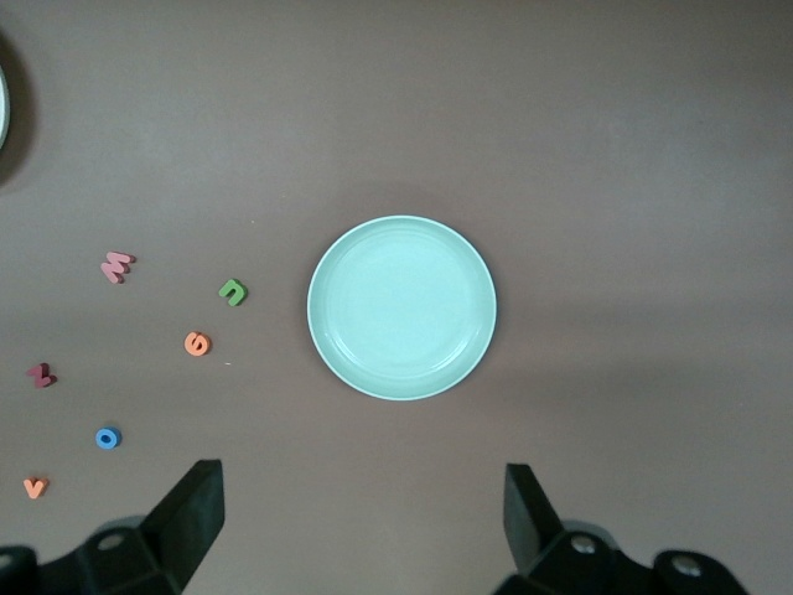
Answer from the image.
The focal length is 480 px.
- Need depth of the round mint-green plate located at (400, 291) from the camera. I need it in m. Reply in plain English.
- Approximately 0.521 m.
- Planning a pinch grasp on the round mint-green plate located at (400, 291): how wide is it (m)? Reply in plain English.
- Close to 0.198 m.
